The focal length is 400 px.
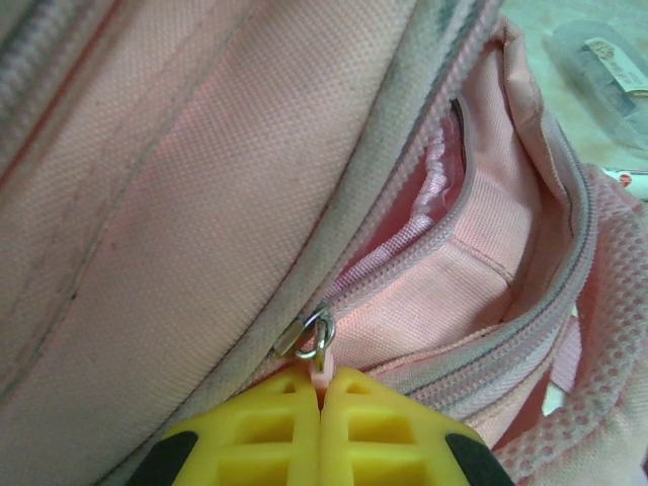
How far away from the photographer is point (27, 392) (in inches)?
2.37

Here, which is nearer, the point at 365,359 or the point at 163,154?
the point at 163,154

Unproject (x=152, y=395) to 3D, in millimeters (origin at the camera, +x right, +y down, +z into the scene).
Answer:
(-26, 24, 63)

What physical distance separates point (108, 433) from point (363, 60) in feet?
0.232

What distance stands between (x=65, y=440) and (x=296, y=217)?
0.052 m

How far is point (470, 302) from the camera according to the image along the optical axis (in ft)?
0.341

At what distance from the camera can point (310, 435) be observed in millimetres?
64

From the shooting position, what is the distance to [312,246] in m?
0.062

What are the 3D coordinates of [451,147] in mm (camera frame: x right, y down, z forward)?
(42, -31, 125)

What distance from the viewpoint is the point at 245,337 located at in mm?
66

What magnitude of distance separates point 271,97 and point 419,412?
0.193ft

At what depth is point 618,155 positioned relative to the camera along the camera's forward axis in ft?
0.780

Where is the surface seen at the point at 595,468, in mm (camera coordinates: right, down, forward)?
(62, 49, 87)

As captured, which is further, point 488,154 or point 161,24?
point 488,154

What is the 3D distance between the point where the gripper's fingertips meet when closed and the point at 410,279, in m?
0.034

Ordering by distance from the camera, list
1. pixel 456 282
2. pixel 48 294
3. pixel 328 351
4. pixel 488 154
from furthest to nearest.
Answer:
pixel 488 154 → pixel 456 282 → pixel 328 351 → pixel 48 294

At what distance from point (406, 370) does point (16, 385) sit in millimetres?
75

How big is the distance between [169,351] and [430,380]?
59mm

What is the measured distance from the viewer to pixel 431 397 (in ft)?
0.291

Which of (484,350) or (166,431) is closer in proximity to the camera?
(166,431)

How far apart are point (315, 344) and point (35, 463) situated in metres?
0.050

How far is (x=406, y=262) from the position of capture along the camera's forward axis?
0.096m

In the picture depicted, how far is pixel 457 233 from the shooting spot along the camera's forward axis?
0.106 metres

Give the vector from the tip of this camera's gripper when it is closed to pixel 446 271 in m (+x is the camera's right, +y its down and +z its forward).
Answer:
(0.032, -0.028, 0.008)

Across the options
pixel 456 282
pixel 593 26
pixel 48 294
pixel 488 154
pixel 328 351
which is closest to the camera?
pixel 48 294

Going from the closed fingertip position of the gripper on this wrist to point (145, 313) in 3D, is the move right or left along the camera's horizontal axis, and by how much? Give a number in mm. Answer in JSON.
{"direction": "left", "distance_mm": 27}

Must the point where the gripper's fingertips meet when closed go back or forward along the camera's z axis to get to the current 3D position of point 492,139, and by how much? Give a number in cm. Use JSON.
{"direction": "forward", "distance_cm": 3.6}
